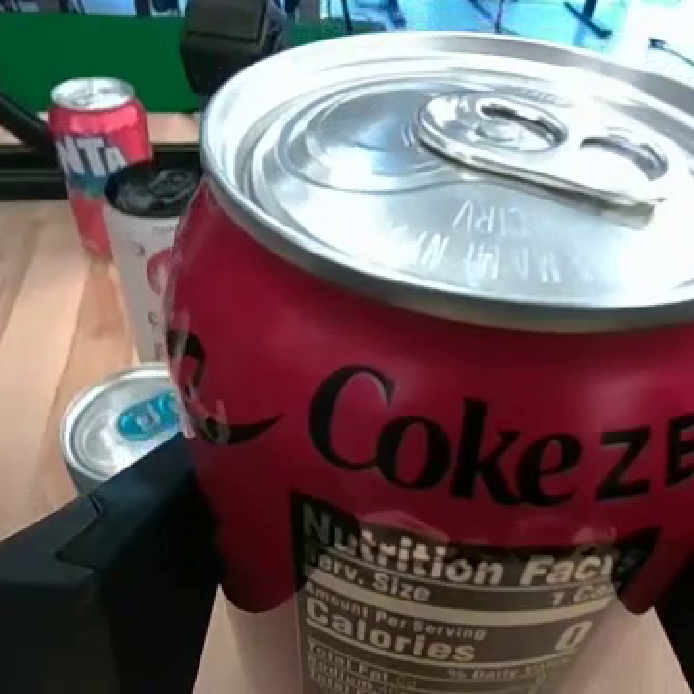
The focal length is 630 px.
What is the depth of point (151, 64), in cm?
130.4
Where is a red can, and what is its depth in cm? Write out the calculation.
Position in the image: (97, 116)
Opposite edges: (64, 174), (150, 153)
Span in the image = sqrt((150 - 64)^2 + (174 - 153)^2) = 89 px
Real span ≈ 6.1 cm
Distance from the camera = focal length * real span / span in the image = 630 * 6.1 / 89 = 43.2 cm
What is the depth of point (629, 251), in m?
0.061
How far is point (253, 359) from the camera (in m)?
0.061
